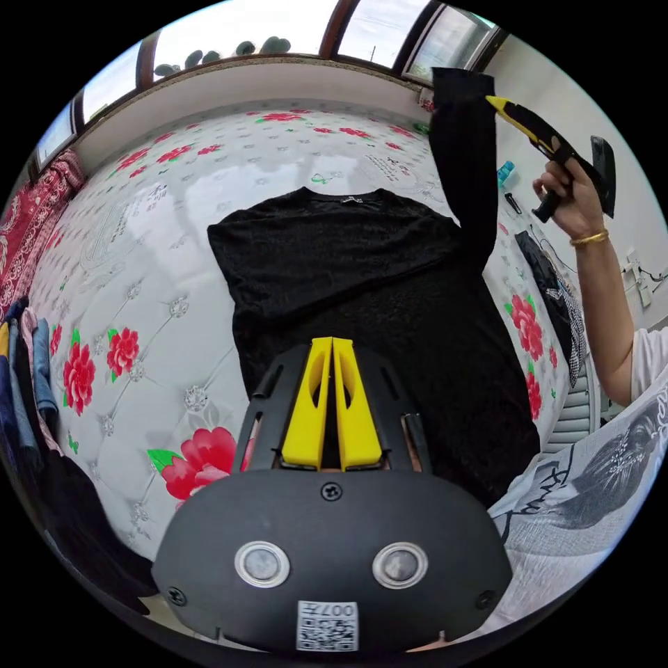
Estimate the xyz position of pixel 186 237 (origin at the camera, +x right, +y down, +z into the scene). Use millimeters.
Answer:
(-265, -175, 254)

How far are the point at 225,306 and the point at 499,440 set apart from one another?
499 millimetres

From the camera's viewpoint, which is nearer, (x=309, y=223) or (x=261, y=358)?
(x=261, y=358)

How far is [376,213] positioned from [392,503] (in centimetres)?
41.9

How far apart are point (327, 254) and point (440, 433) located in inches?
12.55

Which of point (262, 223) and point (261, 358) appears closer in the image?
point (261, 358)

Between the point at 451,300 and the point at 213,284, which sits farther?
the point at 451,300

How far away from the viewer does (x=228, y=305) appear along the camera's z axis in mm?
237

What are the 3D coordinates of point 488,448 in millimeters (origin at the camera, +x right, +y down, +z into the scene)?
(262, 191, 243)

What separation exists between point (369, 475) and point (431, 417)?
0.782ft

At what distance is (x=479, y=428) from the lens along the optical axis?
25.2cm

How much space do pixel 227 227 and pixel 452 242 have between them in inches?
17.61

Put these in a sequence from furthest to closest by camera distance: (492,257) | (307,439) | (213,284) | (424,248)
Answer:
(492,257), (424,248), (213,284), (307,439)

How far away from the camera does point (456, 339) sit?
292 millimetres

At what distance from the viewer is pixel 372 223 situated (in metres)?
0.34

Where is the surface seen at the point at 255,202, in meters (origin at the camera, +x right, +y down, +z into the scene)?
(-0.157, -0.259, 0.304)

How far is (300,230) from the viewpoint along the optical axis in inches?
11.57

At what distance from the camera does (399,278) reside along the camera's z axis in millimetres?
305

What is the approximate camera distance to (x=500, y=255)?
1.494 feet

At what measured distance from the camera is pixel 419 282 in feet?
1.02

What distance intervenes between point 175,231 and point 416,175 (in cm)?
70.5

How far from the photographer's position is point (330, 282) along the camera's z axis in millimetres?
275

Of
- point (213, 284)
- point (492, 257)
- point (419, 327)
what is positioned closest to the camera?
point (213, 284)
